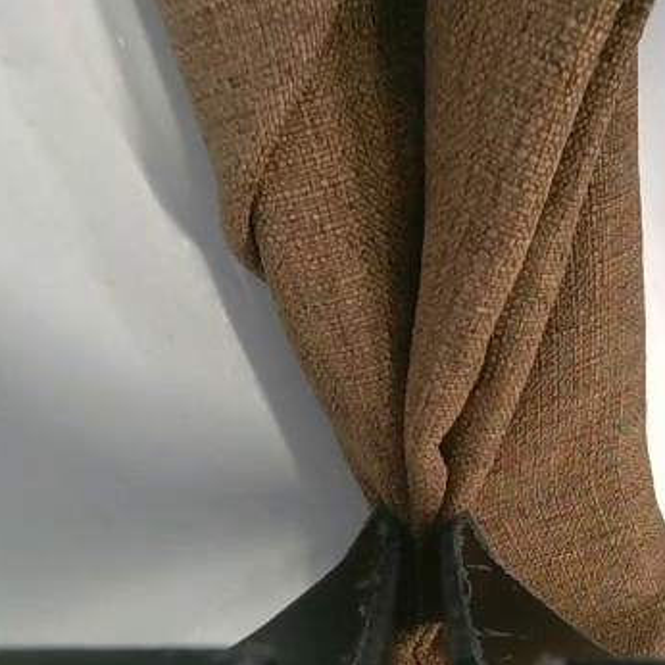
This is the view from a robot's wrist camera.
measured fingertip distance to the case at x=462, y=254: 5.5 cm
